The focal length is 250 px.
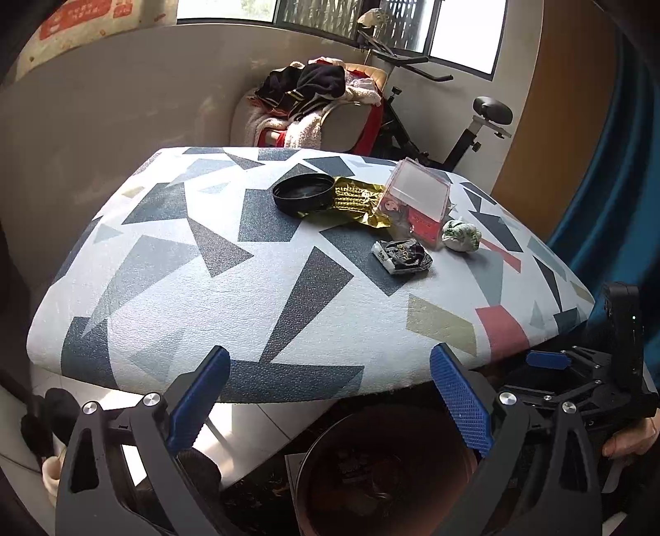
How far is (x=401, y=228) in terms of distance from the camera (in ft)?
1.113

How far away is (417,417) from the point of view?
0.324 meters

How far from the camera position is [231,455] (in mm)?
474

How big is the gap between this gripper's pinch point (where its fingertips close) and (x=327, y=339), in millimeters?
85

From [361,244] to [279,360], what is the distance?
0.612 ft

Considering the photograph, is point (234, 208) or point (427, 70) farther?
point (427, 70)

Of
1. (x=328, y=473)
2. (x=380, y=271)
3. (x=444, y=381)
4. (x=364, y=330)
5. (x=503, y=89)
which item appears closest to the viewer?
(x=444, y=381)

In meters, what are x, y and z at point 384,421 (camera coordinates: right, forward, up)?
(0.087, 0.341, -0.228)

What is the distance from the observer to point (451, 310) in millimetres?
259

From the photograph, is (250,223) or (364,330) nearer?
(364,330)

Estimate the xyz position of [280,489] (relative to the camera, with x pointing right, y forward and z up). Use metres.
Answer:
(-0.114, 0.432, -0.507)

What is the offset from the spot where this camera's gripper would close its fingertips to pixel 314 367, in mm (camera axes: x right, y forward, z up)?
(-11, 62, -39)

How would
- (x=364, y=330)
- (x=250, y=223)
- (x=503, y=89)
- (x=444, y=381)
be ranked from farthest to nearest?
(x=503, y=89) > (x=250, y=223) > (x=364, y=330) > (x=444, y=381)

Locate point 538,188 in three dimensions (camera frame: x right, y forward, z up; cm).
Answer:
(70.2, 59.3, 28.8)

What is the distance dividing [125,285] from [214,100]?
1143 millimetres

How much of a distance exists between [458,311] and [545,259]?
372 mm

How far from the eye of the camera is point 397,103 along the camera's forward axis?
131.1cm

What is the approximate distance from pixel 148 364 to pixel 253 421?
50.1cm

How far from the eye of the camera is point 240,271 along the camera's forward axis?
25.4 cm

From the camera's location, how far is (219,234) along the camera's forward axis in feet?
0.959

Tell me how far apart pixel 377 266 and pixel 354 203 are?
111 millimetres

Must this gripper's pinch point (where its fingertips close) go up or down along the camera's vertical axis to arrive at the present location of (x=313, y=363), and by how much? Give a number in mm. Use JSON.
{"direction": "down", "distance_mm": 36}

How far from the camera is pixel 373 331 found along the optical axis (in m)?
0.225

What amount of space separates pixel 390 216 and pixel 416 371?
0.699 ft

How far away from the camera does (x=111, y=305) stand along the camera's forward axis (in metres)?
0.186

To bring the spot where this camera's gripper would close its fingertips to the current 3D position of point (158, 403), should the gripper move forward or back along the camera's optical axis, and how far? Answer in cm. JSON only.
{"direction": "back", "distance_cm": 6.8}

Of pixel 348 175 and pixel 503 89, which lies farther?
pixel 503 89
